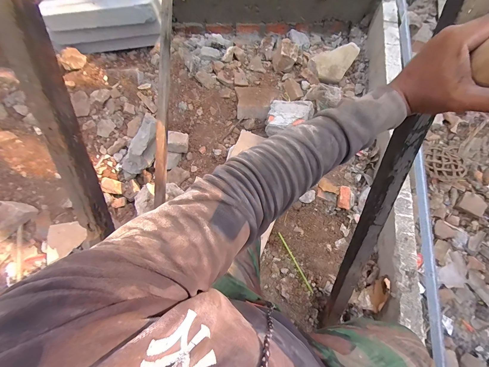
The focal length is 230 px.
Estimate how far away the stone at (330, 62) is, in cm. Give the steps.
Endpoints: (355, 43), (319, 80)
Actual size ≈ 27.7 cm
Apparent size = √((355 − 319)² + (80 − 43)²) = 52 px
Depth = focal length × actual size ÷ apparent size = 230 × 27.7 ÷ 52 = 122.5 cm
